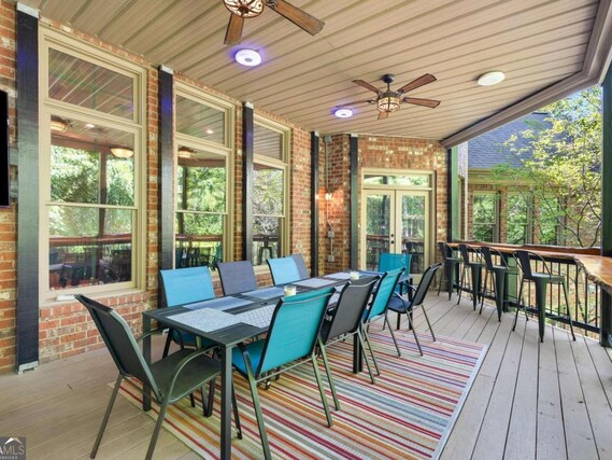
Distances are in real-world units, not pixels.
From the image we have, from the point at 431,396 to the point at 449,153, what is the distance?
16.9ft

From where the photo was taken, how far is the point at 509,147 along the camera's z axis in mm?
9365

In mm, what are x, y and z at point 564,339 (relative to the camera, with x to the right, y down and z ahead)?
(2894, 1232, 3569)

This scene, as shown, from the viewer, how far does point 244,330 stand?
1774mm

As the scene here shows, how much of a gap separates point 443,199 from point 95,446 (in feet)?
20.4

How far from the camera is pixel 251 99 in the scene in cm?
443

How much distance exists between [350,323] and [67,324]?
2564 millimetres

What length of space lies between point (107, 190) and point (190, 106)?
152 cm

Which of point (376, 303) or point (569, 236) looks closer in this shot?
point (376, 303)

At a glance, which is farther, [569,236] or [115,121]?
[569,236]

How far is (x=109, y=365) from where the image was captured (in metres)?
2.75

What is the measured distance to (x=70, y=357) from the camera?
286 cm

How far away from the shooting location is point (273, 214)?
208 inches

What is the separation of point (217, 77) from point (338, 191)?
3.07 metres

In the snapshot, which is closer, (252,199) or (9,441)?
(9,441)

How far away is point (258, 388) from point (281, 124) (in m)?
4.13

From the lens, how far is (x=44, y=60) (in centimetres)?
271

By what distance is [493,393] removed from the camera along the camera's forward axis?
239cm

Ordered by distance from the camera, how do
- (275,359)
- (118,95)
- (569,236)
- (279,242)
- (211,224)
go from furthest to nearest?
1. (569,236)
2. (279,242)
3. (211,224)
4. (118,95)
5. (275,359)

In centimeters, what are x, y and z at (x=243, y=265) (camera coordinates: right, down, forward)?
(-64, 36, 321)

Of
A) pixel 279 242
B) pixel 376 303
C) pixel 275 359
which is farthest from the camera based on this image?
pixel 279 242

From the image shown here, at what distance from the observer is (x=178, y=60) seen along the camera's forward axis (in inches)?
132

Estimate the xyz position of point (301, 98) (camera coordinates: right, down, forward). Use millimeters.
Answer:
(-64, -1827, 4367)
